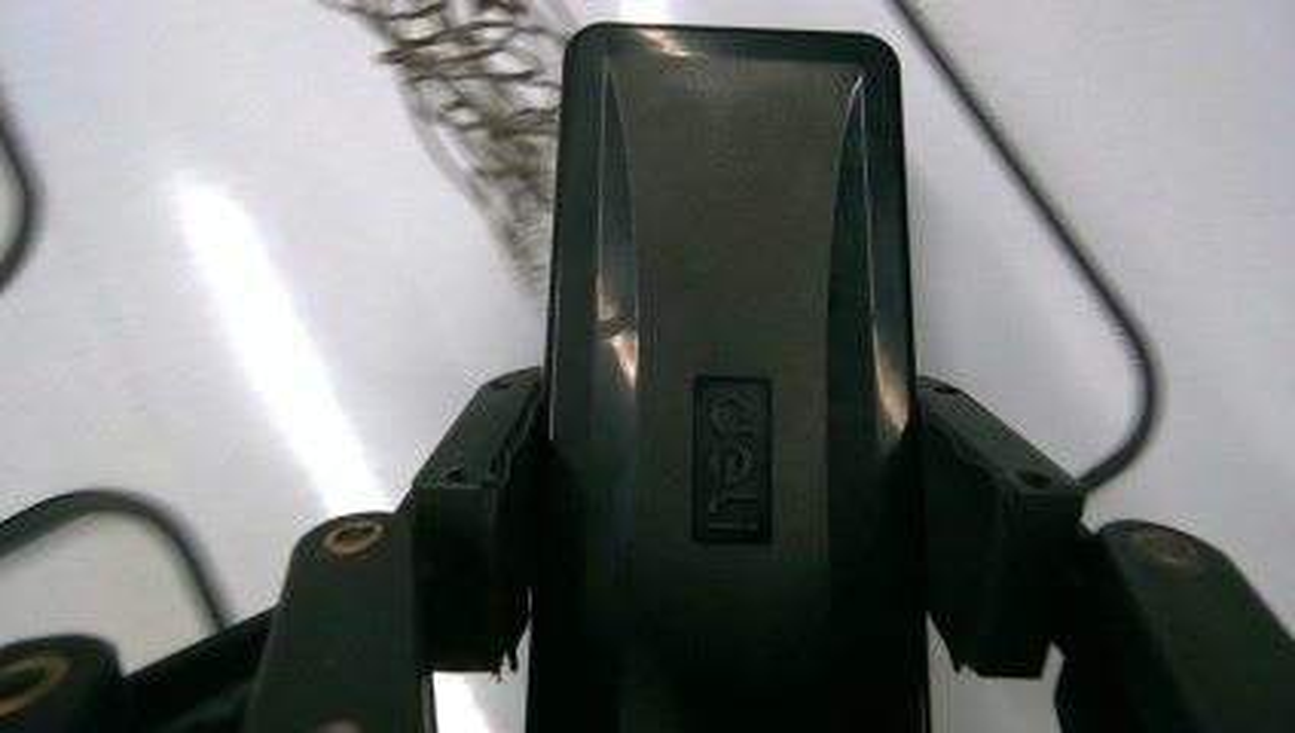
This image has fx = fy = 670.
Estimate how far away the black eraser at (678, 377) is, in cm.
7.9
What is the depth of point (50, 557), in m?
0.109
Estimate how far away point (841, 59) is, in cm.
8.5
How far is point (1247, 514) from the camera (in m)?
0.116
